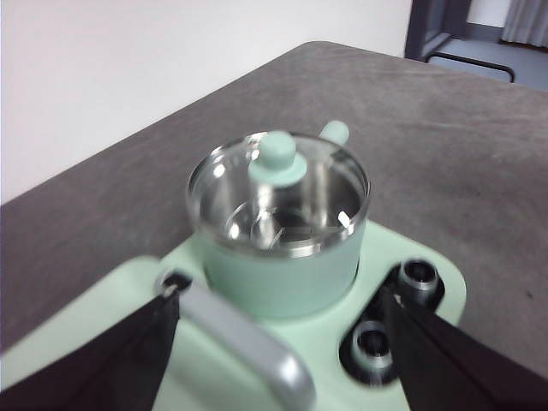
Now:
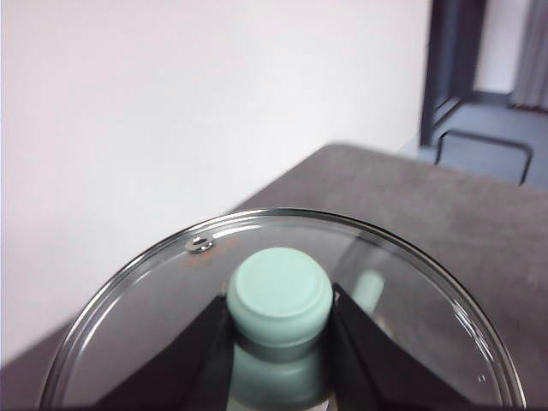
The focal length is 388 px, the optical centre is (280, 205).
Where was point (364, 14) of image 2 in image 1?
out of view
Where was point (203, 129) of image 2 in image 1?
out of view
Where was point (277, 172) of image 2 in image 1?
[252, 63]
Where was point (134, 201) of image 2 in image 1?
[93, 64]
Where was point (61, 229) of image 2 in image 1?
[14, 80]
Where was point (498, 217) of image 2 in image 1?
[471, 105]
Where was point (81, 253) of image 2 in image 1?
[38, 113]
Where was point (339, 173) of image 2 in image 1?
[316, 67]
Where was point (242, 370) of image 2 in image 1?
moved
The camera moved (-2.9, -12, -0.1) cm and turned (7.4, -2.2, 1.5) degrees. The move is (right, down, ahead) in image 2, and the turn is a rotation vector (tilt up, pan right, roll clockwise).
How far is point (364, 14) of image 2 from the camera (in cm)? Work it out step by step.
Same point in image 1: out of view, so can't triangulate
Depth by eye ≈ 95.5 cm
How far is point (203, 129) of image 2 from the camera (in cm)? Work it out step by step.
Same point in image 1: out of view, so can't triangulate
Depth by eye ≈ 68.2 cm
